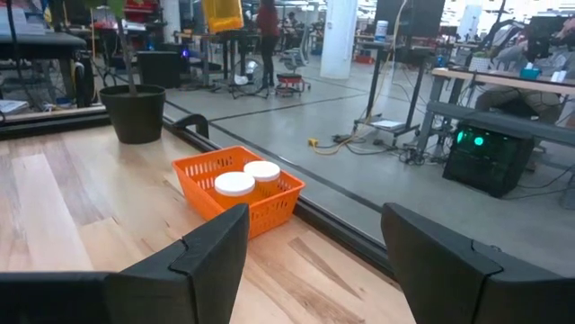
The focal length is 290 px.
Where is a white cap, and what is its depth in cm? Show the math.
Location: (234, 184)
Edges: (215, 184), (254, 184)
Size in the image = 254 − 215 = 39 px
Physical size ≈ 4.4 cm
Depth = focal length × physical size ÷ size in the image = 290 × 4.4 ÷ 39 = 32.7 cm
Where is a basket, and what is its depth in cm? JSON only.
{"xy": [199, 169], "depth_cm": 41.7}
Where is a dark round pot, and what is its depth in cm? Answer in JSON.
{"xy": [135, 112], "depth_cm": 54.1}
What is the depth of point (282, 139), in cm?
305.3
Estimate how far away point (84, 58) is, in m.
1.427
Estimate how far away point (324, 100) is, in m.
4.497
